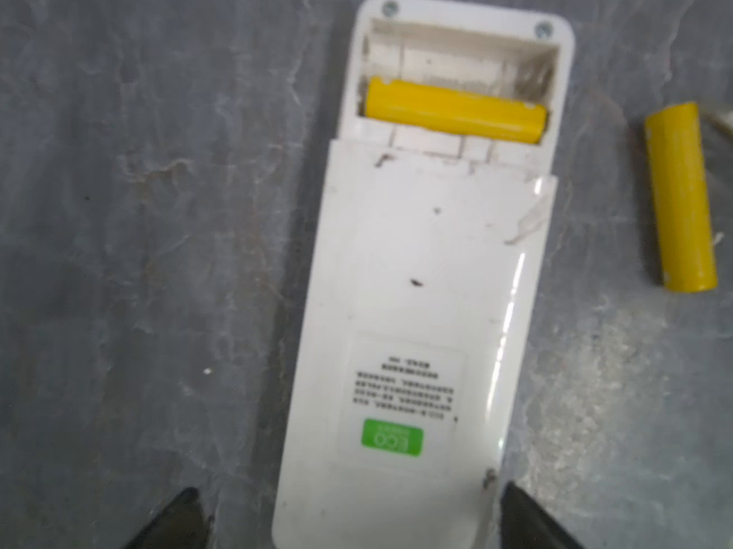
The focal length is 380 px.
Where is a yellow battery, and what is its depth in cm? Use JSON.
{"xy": [464, 113], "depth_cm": 8.8}
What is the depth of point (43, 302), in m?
0.118
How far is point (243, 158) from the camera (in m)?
0.109
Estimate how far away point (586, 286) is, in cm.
10.4
